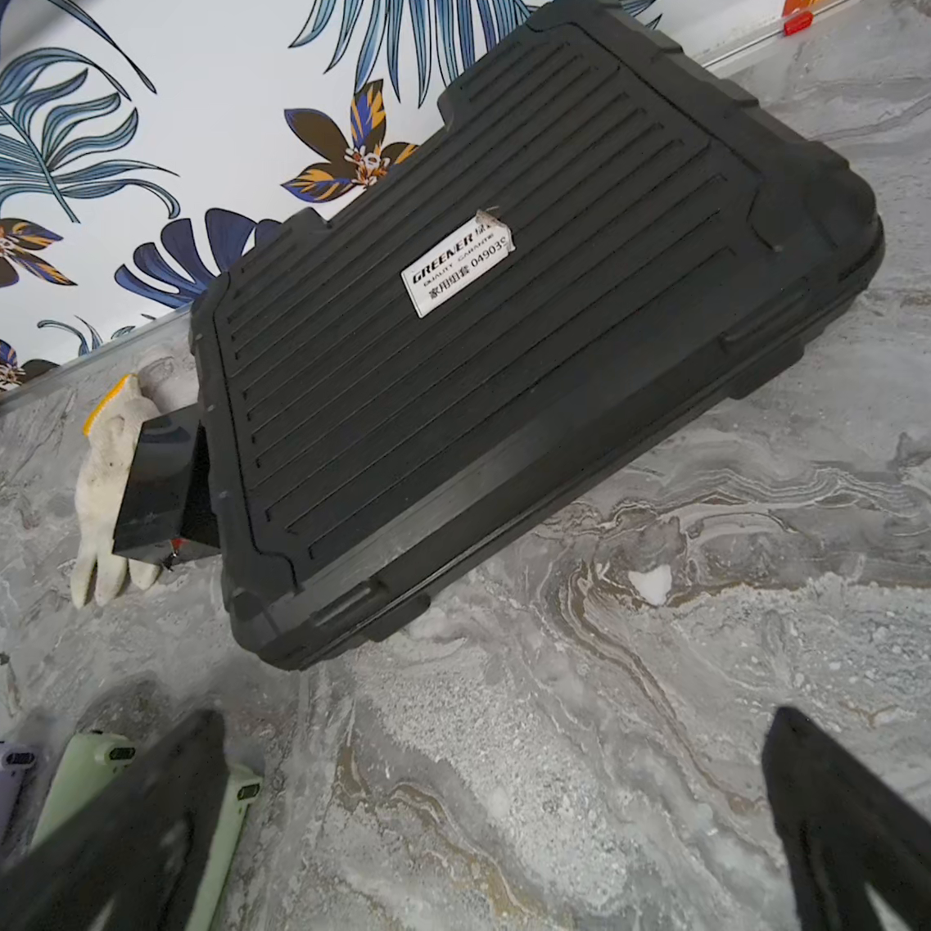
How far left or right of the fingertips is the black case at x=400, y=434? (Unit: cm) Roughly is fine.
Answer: Left: 5 centimetres
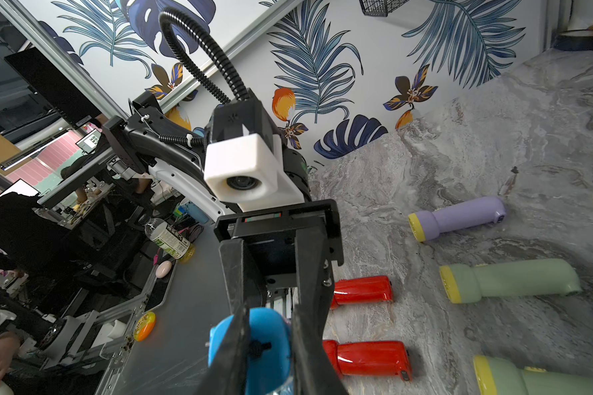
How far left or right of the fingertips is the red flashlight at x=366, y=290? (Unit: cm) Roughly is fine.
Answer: Right: 14 centimetres
